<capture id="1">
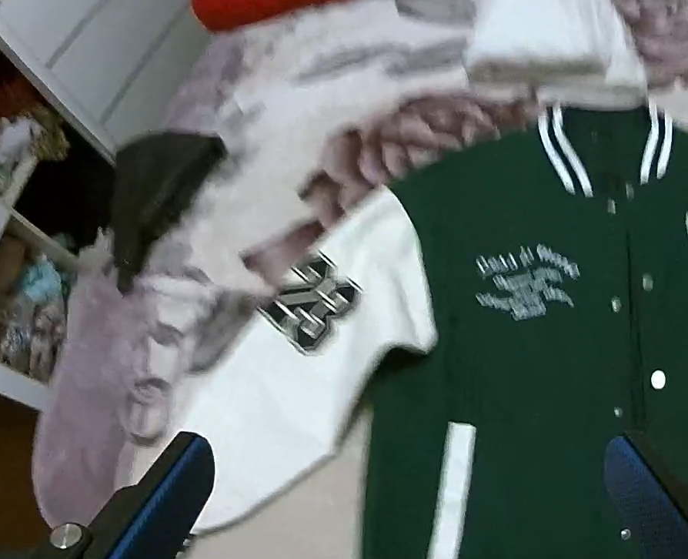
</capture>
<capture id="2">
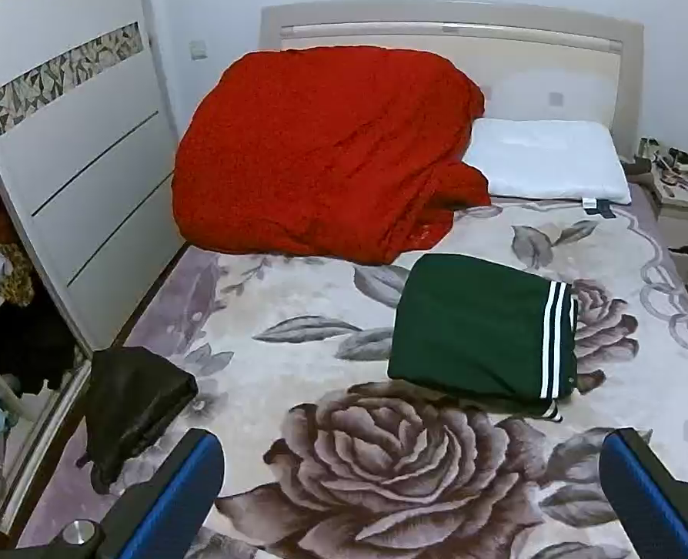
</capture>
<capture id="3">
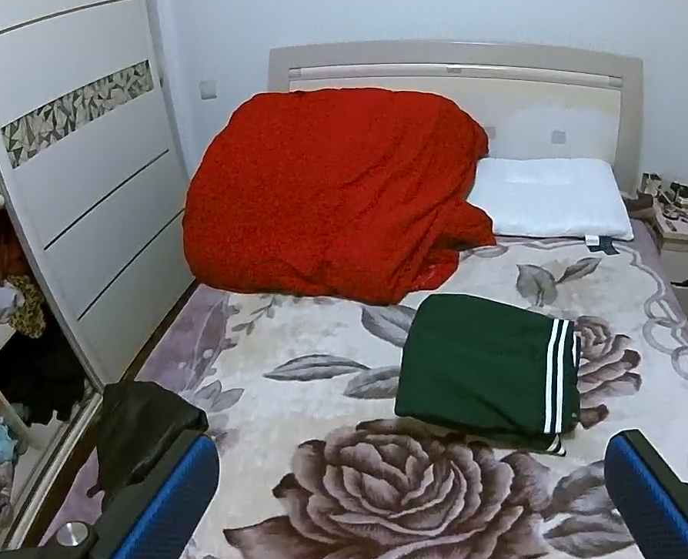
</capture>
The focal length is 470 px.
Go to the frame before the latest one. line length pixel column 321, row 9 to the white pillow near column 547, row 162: 0.913 m
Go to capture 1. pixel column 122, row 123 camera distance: 1.453 m
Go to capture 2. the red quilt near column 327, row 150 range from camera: 1.159 m
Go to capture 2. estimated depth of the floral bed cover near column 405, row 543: 0.590 m
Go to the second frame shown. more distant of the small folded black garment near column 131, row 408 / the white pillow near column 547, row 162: The white pillow
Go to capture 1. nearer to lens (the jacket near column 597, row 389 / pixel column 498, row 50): The jacket near column 597, row 389
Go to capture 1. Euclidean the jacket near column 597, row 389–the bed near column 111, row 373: 0.701 m
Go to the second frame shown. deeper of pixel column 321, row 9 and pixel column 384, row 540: Pixel column 321, row 9
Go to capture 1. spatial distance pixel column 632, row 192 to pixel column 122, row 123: 1.543 m
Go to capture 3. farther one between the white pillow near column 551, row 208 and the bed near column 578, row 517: The white pillow
